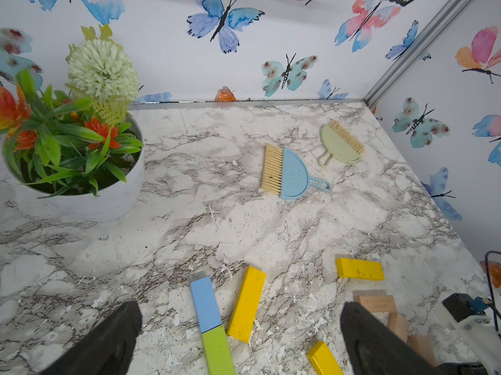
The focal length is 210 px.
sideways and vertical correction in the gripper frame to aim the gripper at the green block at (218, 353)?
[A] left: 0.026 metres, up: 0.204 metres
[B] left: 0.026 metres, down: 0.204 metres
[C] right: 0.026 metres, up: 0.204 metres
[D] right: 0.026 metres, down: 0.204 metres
[B] left: 0.026 metres, down: 0.204 metres

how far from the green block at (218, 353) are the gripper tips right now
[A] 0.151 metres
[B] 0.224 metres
[B] 0.224 metres

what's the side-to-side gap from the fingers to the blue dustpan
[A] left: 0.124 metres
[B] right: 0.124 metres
[B] right: 0.124 metres

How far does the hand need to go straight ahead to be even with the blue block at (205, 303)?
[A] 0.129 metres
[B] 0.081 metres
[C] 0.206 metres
[A] 0.129 metres

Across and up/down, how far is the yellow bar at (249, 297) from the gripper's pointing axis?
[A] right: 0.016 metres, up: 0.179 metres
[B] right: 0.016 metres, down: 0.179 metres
[B] right: 0.016 metres, down: 0.179 metres

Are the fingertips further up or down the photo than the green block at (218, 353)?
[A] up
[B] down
[A] up

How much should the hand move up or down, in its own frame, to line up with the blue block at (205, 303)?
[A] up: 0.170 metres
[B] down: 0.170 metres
[B] down: 0.170 metres

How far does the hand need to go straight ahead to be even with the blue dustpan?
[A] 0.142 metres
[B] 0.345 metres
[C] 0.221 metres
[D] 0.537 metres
[B] 0.345 metres

